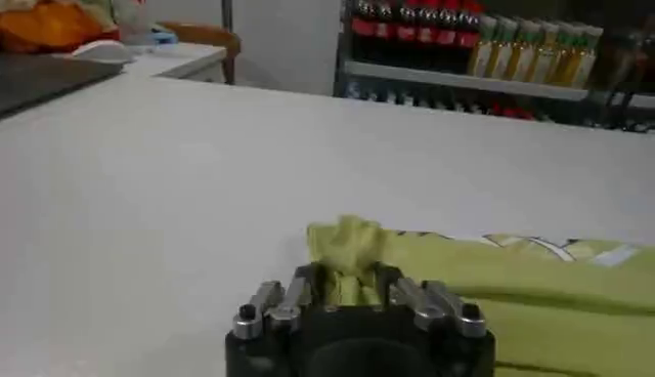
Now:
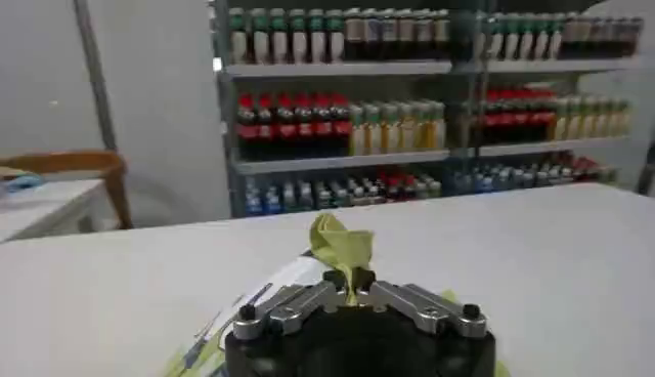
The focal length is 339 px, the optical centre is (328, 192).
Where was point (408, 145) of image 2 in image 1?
[539, 76]
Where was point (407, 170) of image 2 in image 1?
[527, 106]
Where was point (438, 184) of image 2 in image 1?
hidden
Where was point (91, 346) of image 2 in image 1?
[224, 161]
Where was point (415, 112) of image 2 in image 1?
[560, 35]
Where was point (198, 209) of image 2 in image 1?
hidden
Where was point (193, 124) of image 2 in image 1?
[308, 16]
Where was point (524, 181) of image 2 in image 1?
out of view
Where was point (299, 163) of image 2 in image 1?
[409, 72]
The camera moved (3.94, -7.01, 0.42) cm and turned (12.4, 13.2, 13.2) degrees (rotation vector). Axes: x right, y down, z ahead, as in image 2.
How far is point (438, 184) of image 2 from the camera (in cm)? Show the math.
Match in image 1: hidden, so can't triangulate
Estimated depth ~ 149.1 cm
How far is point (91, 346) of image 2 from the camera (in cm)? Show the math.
Match in image 1: (224, 161)
Lens distortion: small
Without the rotation = (224, 161) rotated by (-12.4, -13.2, -13.2) degrees = (133, 272)
Shift in y = 272 - 346 = -74 px
Pixels from centre = 272 - 192 = 80 px
Depth = (focal length * move down - pixels from centre * move ahead) / shift = (339 * (-7.01) - 80 * 0.42) / (-74) = (-2376.39 - 33.6) / (-74) = -2409.99 / (-74) = 32.6 cm
